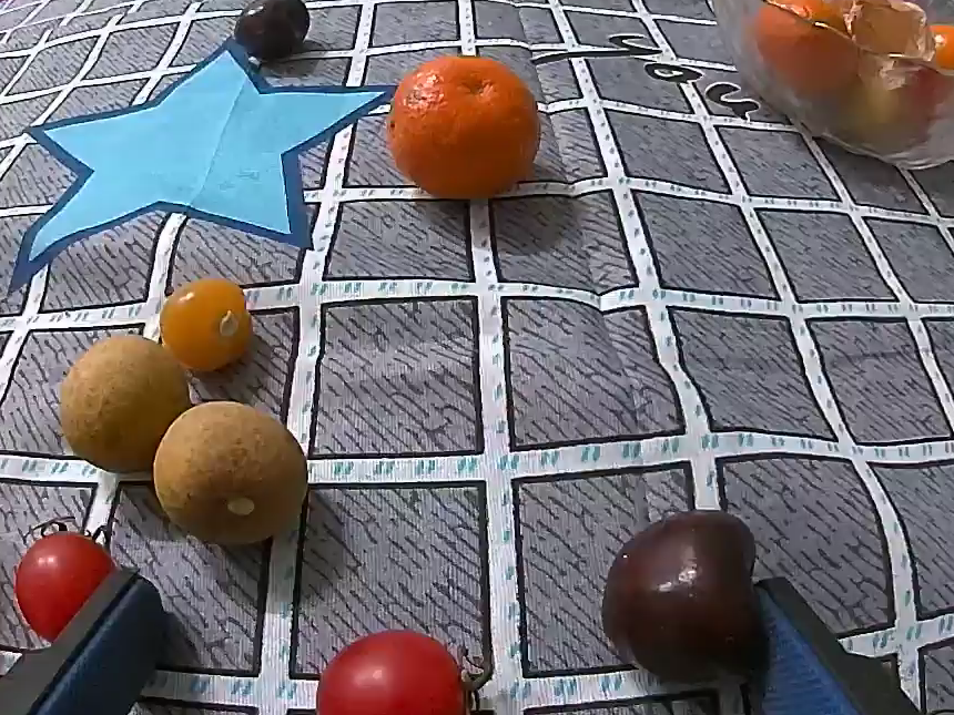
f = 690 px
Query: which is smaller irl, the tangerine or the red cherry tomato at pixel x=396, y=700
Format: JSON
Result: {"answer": "red cherry tomato"}
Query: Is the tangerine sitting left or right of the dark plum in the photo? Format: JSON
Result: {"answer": "left"}
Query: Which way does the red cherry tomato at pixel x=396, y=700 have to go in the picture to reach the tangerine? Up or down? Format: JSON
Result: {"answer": "up"}
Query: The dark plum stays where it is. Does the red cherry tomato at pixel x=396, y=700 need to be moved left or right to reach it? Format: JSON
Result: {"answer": "right"}
